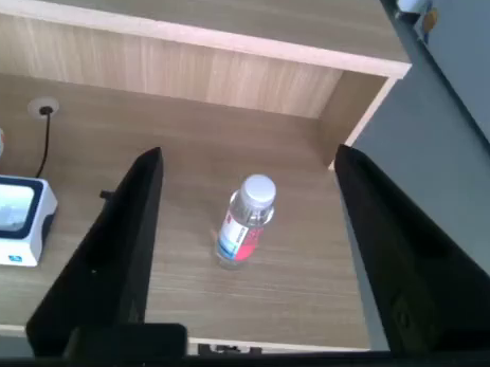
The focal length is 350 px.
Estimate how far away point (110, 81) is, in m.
0.710
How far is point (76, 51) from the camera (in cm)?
65.5
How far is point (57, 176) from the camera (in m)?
0.594
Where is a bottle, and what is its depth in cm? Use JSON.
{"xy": [250, 212], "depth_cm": 39.1}
